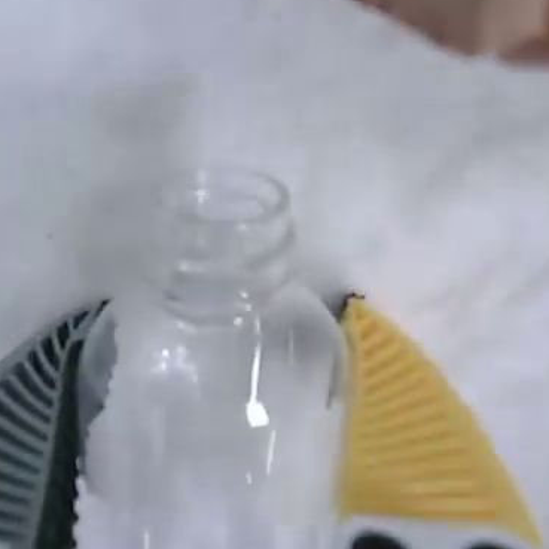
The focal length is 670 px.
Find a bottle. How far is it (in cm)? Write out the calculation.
Position in the image: (213, 371)
Endpoints: (79, 371), (345, 371)
Span in pixels = 345 − 79 = 266 px
Physical span ≈ 5.1 cm
Depth = focal length × physical span / span in pixels = 670 × 5.1 / 266 = 12.8 cm
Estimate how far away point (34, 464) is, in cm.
10.8
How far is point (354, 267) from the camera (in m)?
0.120
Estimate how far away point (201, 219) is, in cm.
12.9
